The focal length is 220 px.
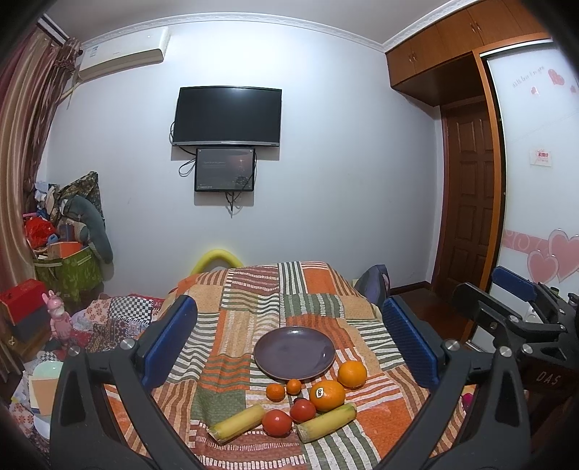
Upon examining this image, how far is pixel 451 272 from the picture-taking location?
1.776m

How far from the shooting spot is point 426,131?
5.892 ft

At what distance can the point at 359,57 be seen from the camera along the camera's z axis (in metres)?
1.476

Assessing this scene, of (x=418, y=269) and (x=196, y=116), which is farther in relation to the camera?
(x=418, y=269)

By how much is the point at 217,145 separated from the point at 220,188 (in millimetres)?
295

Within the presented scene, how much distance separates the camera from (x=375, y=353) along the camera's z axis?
458 mm

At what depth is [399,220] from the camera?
1872 mm

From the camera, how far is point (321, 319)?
2.147 ft

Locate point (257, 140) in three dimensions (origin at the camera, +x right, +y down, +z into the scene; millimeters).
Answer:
(-218, -609, 1364)

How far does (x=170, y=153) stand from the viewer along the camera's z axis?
50.87 inches

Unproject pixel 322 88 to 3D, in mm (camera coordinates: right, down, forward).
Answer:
(253, -1139, 1467)

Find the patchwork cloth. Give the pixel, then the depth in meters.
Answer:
(318, 289), 0.803 meters

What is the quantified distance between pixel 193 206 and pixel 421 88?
2.190 metres

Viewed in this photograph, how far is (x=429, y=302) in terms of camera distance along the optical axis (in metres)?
1.843

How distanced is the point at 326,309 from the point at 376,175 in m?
1.399

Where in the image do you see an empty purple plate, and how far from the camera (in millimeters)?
(294, 353), 491 millimeters

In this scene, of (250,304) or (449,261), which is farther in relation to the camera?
(449,261)

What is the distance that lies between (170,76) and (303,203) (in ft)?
4.690

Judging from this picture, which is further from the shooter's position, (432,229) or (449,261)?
(432,229)
